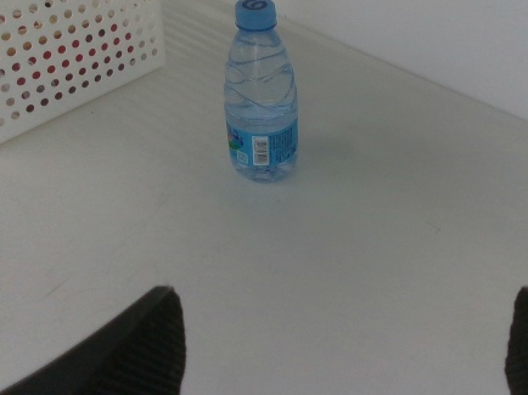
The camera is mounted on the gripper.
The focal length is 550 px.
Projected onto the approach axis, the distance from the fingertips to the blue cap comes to 336 millimetres.
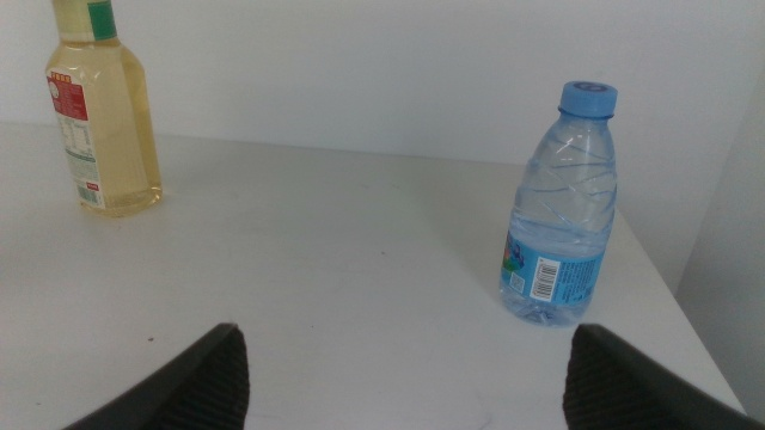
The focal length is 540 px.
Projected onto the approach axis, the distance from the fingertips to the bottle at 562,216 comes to 227 millimetres.
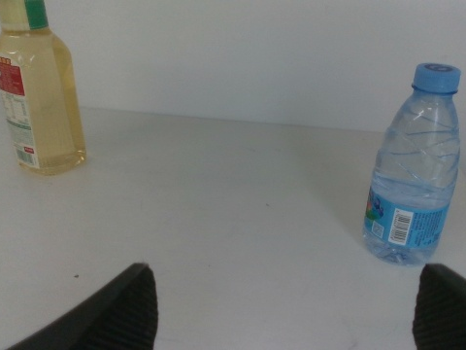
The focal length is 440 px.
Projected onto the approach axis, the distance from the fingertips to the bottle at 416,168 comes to 224 millimetres.
